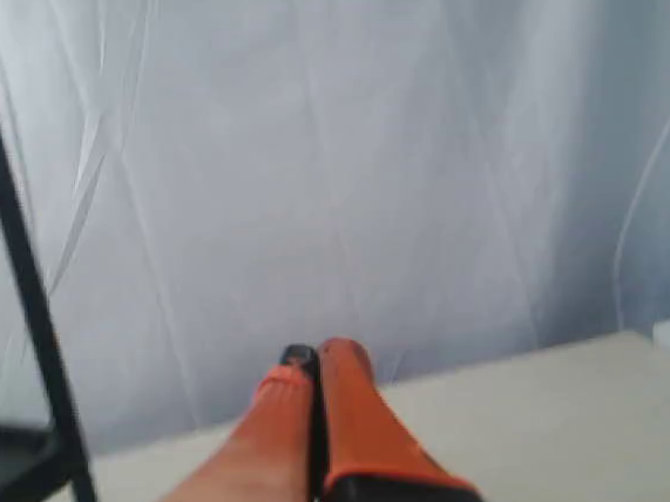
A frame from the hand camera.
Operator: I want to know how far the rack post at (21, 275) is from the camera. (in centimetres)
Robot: 32.2 centimetres
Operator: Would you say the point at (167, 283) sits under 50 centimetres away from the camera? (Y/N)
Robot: N
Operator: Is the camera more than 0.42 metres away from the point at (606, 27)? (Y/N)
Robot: Y
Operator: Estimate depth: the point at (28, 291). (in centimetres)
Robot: 32.7 centimetres
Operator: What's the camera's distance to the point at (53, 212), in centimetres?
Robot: 73.1 centimetres
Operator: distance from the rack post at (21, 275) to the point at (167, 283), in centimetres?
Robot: 43.9 centimetres
